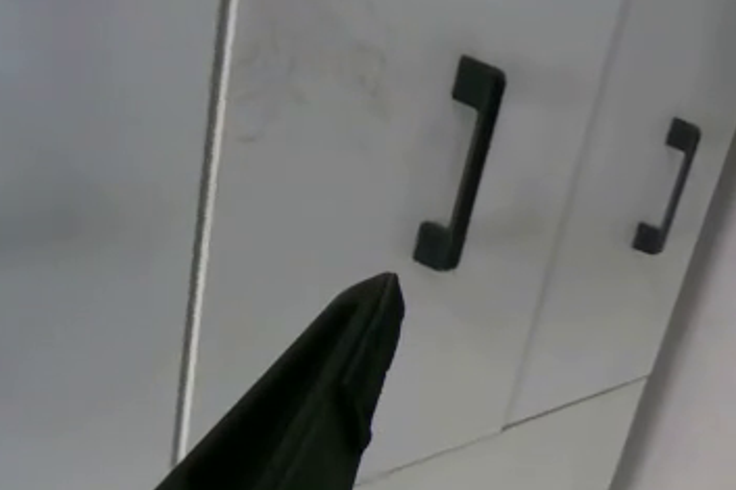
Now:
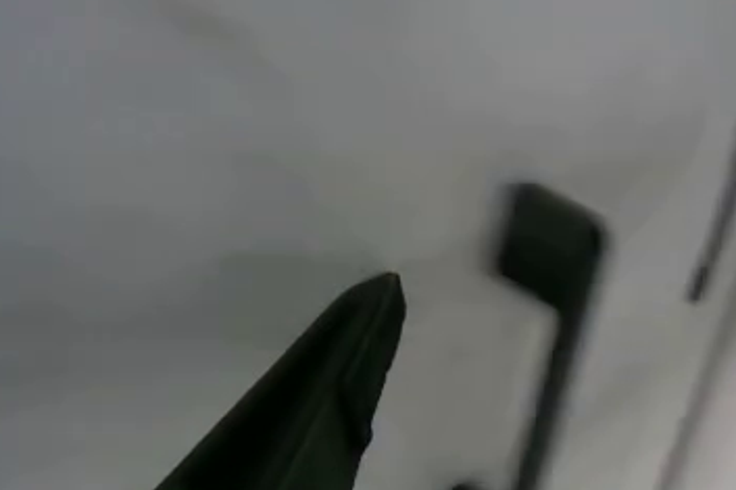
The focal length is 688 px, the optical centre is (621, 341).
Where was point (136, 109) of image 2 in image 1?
[398, 24]
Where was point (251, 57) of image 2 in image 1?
[444, 11]
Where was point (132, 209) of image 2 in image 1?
[386, 71]
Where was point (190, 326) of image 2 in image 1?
[393, 140]
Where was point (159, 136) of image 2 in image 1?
[403, 39]
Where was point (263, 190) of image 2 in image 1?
[436, 78]
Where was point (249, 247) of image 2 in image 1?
[424, 106]
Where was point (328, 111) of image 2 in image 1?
[469, 45]
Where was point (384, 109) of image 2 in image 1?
[493, 51]
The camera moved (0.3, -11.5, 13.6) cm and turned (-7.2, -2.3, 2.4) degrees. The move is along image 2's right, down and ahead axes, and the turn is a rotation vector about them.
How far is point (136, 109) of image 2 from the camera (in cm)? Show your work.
Same point in image 1: (398, 24)
Lens distortion: too large to triangulate
Estimated depth: about 12.2 cm
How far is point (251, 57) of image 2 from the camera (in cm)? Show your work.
Same point in image 1: (444, 11)
Lens distortion: small
Without the rotation = (444, 11) rotated by (7.2, 2.3, -2.4) degrees = (445, -91)
Disparity in x = 445 - 251 = 194 px
Pixels from centre = 445 - 621 = -176 px
Depth = (focal length * move right - pixels from centre * move ahead) / disparity = (688 * 0.3 - (-176) * 13.6) / 194 = (206.4 - (-2393.6)) / 194 = 2600 / 194 = 13.4 cm
